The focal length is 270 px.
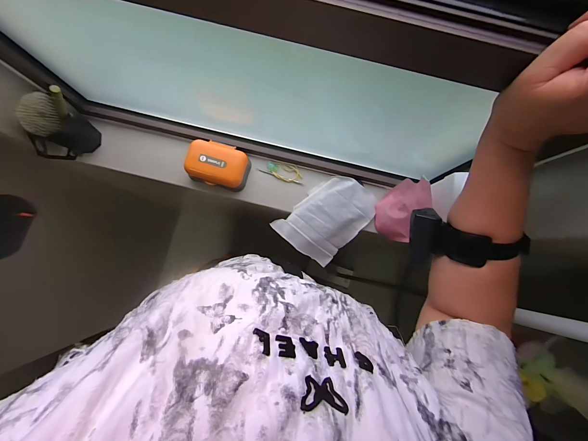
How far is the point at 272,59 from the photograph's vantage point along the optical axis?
55.7cm

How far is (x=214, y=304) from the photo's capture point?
0.248 m

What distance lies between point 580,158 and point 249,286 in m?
0.499

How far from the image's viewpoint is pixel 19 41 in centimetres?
41.2

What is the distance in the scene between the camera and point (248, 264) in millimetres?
445

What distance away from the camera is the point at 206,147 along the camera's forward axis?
1.797 feet

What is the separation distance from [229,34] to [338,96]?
9.72 inches

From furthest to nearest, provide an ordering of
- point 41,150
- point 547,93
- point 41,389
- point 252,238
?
point 252,238
point 41,150
point 547,93
point 41,389

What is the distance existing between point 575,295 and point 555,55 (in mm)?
412

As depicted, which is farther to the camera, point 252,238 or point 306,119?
point 252,238

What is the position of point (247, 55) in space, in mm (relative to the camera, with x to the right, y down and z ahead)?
(-94, -336, 554)

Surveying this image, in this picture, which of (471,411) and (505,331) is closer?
(471,411)

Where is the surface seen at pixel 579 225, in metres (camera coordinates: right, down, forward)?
(0.425, 0.007, 0.405)

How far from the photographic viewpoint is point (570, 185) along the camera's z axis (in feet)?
1.371

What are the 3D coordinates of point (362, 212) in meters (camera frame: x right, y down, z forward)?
(0.146, -0.017, 0.584)

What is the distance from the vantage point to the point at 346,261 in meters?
1.521

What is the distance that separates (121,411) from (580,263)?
1.888 feet

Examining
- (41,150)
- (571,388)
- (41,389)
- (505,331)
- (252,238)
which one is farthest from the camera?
(252,238)

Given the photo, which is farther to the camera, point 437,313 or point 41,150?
point 41,150

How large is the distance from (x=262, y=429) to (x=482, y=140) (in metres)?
0.324

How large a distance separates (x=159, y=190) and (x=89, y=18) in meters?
1.028

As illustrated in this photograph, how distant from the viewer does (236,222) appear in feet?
4.908

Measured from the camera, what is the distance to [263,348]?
0.720 feet
